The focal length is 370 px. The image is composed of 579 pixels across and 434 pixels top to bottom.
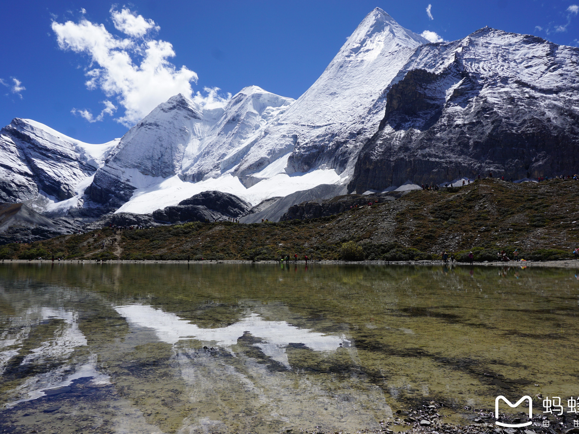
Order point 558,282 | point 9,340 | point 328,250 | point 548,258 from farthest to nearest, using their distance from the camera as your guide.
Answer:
point 328,250 > point 548,258 > point 558,282 > point 9,340

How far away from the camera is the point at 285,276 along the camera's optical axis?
2602cm

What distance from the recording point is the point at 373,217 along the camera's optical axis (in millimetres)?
54143

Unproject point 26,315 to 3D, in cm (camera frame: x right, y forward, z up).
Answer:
(-788, 1116, -297)

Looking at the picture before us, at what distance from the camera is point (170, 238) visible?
63.0 metres

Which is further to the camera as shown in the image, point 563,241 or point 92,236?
point 92,236

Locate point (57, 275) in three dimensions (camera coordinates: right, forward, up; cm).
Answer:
(-1773, 2847, -451)

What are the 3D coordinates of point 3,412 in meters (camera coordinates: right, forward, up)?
(-3.65, 4.76, -2.50)

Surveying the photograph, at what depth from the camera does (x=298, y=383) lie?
569 cm

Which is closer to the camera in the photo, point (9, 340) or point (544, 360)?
point (544, 360)

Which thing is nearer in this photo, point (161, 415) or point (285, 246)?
point (161, 415)

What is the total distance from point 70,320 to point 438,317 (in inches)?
406

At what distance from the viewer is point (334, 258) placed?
4528cm

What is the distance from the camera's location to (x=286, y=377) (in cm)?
595

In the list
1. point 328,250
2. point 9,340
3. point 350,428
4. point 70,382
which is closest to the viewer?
point 350,428

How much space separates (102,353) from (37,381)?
1488 millimetres

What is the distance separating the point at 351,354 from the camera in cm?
700

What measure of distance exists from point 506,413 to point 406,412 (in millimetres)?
1226

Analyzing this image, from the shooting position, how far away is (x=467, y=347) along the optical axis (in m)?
7.23

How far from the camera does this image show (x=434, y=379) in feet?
18.6

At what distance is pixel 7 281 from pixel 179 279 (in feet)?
35.5

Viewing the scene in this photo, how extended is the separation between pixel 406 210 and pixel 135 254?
40.6 meters

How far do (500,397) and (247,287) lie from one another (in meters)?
15.0
